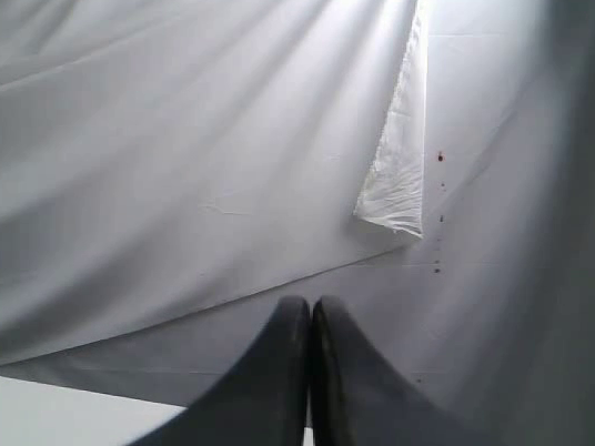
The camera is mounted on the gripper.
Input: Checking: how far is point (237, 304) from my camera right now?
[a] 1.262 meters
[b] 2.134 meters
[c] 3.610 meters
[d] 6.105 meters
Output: a
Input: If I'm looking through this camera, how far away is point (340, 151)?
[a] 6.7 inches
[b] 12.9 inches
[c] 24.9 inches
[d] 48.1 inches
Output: d
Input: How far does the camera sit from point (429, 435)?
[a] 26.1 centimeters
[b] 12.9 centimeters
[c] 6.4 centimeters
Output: c
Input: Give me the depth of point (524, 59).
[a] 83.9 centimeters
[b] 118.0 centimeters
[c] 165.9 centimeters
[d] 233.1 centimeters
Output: b
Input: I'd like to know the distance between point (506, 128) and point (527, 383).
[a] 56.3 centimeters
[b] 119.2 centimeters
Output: a
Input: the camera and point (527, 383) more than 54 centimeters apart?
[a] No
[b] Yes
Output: b
